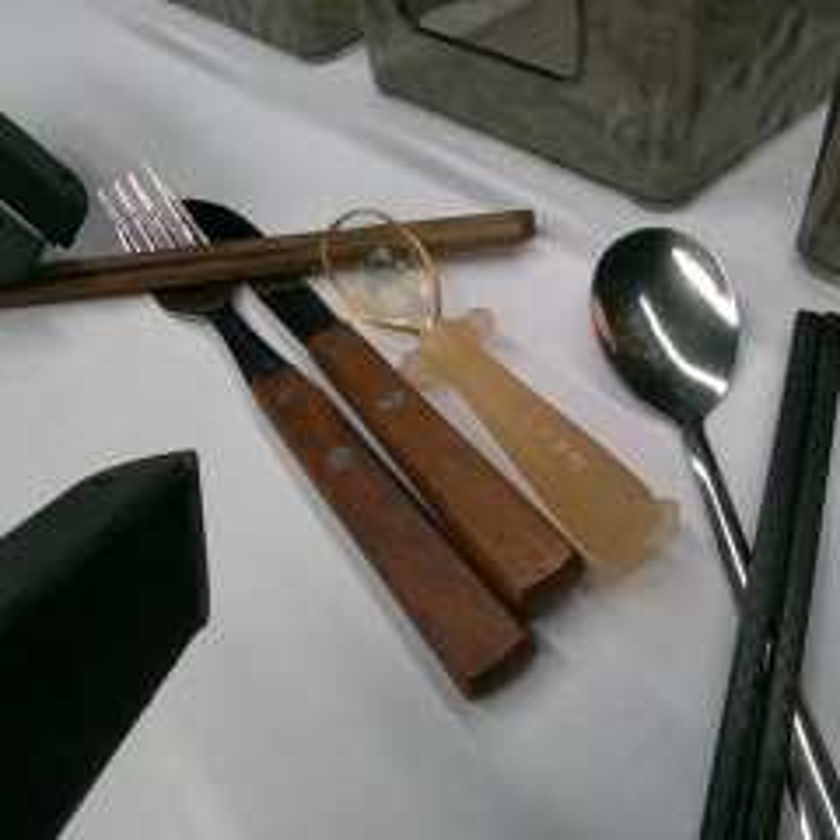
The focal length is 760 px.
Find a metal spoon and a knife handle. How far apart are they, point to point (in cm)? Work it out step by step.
Metal spoon: pixel (666, 323), depth ≈ 18.5 cm
Knife handle: pixel (477, 638), depth ≈ 13.7 cm
Offset in the image plane ≈ 7.7 cm
Depth offset = 18.5 - 13.7 = 4.8 cm
Straight-line distance = √(offset in the image plane² + depth offset²) = √(7.7² + 4.8²) = 9.1 cm
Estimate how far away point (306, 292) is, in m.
0.217
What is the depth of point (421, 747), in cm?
13.5
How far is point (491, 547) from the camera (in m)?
0.148
